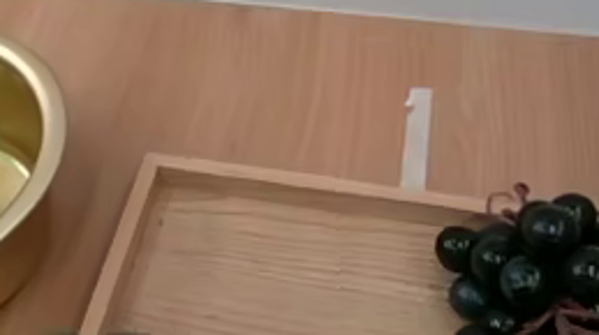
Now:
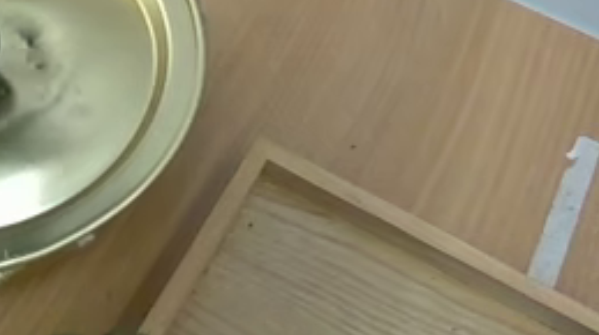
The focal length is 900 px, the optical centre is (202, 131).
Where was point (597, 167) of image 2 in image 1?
[432, 105]
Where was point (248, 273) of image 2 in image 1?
[169, 258]
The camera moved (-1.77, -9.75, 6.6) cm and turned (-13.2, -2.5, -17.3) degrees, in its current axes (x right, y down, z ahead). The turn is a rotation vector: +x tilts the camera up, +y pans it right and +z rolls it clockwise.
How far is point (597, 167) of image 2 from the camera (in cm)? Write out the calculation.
Match in image 1: (432, 105)
Lens distortion: small
Without the rotation = (432, 105) rotated by (13.2, 2.5, 17.3) degrees = (509, -26)
Parallax in y = -26 - 167 = -193 px
Pixels from centre = -26 - 131 = -157 px
Depth = (focal length · move down - pixels from centre · move ahead) / parallax = (900 · (-9.75) - (-157) · 6.6) / (-193) = (-8775 - (-1036.2)) / (-193) = -7738.8 / (-193) = 40.1 cm
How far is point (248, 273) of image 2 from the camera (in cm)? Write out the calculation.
Match in image 1: (169, 258)
Lens distortion: small
Without the rotation = (169, 258) rotated by (13.2, 2.5, 17.3) degrees = (203, 43)
Parallax in y = 43 - 273 = -230 px
Pixels from centre = 43 - 131 = -88 px
Depth = (focal length · move down - pixels from centre · move ahead) / parallax = (900 · (-9.75) - (-88) · 6.6) / (-230) = (-8775 - (-580.8)) / (-230) = -8194.2 / (-230) = 35.6 cm
